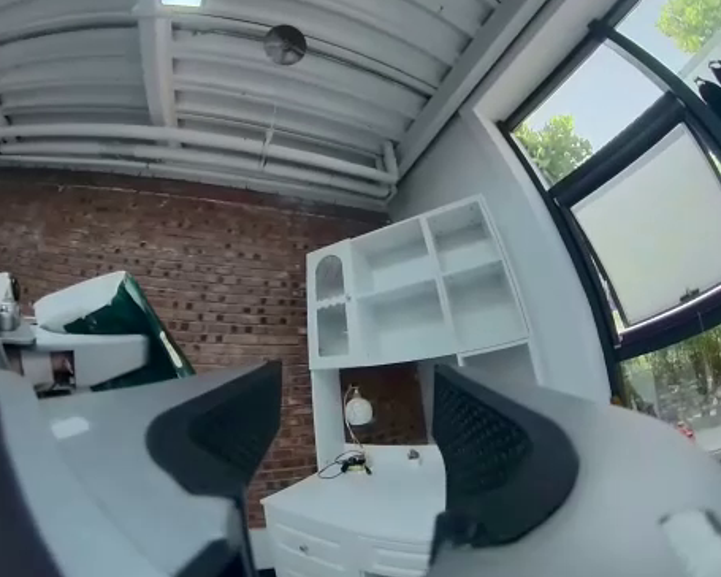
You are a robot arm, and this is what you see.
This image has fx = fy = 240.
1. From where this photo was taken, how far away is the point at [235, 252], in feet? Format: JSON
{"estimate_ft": 4.6}
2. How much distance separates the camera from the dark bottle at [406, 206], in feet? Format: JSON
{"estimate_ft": null}
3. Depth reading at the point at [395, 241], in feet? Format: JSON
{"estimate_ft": 4.2}
